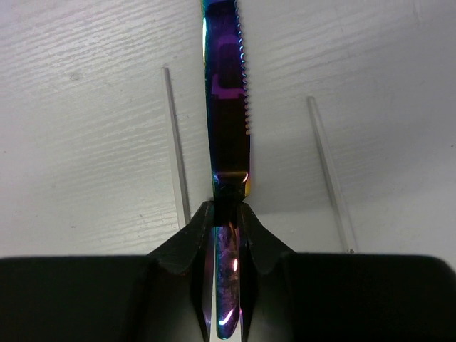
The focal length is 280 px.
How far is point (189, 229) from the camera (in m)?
0.102
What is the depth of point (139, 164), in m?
0.142
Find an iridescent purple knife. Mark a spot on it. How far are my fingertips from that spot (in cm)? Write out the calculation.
Where the fingertips would meet: at (225, 209), depth: about 14.9 cm
Iridescent purple knife: at (222, 38), depth: about 11.9 cm
Ahead = object depth - fingertip depth = 11.9 - 14.9 = -3.0 cm
Right of the fingertips: about -0.1 cm
Down from the fingertips: about -7.7 cm
Distance = sqrt(ahead^2 + right^2 + down^2) = sqrt((-3.0)^2 + (-0.1)^2 + (-7.7)^2) = 8.3 cm
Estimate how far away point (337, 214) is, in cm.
14.8
